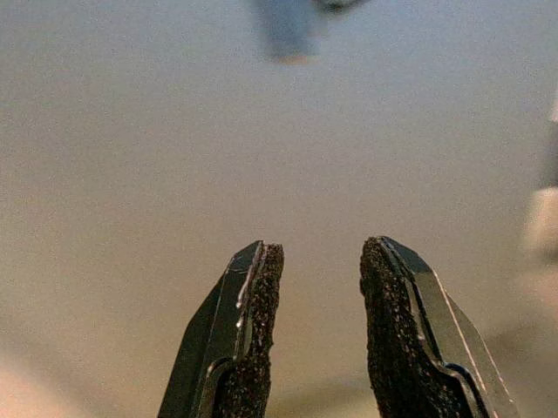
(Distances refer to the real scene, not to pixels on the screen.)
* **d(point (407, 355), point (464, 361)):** 10 millimeters.
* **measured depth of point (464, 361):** 63 millimeters.
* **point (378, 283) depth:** 89 millimeters.
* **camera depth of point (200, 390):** 61 millimeters.
